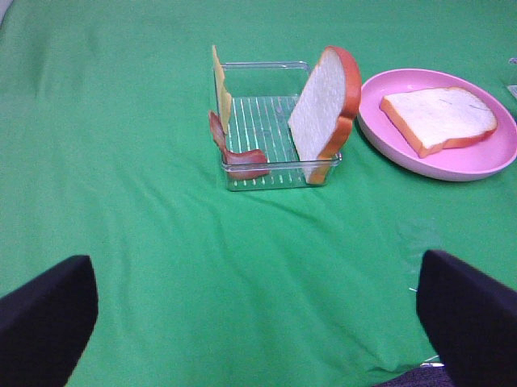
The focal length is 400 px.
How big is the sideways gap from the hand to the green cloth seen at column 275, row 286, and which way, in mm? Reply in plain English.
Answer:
The sideways correction needed to align the end effector with the green cloth seen at column 275, row 286 is 22 millimeters to the right.
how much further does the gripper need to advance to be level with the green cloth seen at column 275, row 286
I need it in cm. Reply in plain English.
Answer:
Along where the gripper points, the separation between its tips and the green cloth seen at column 275, row 286 is 22.3 centimeters.
